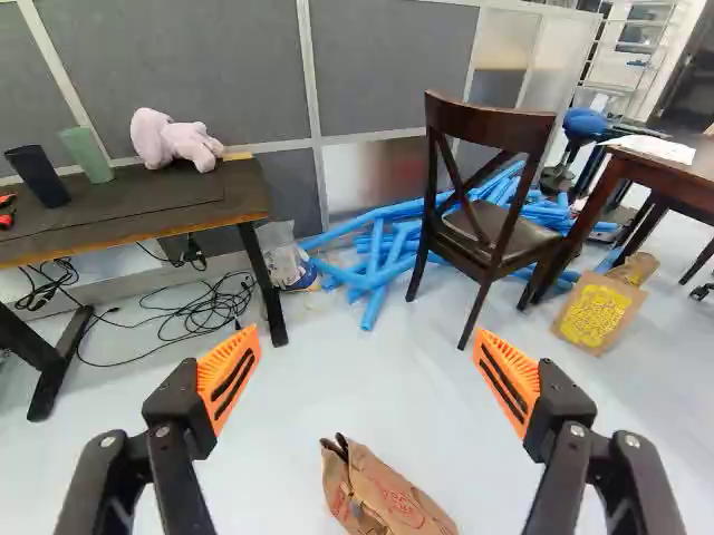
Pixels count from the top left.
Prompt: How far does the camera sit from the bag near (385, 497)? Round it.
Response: 58 centimeters

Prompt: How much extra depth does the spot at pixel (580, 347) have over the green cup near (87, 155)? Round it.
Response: 34 centimeters

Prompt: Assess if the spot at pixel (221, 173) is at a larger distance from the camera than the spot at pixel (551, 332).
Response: no

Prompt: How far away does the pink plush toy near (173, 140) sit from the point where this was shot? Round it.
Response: 94 centimeters

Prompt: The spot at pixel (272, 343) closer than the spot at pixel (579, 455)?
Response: no

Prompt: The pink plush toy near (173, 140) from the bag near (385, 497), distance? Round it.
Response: 128 centimeters

